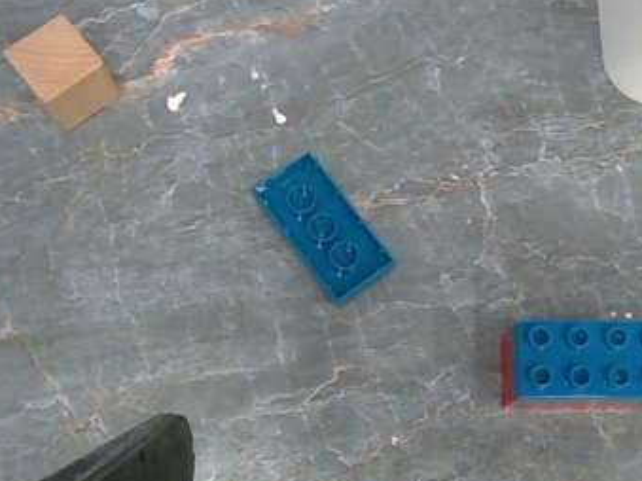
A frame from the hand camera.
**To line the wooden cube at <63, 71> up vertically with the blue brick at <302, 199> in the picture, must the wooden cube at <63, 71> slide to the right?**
yes

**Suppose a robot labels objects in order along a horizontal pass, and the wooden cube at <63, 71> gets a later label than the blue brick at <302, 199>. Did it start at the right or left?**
right

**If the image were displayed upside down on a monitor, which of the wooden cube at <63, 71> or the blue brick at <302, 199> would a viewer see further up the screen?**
the blue brick

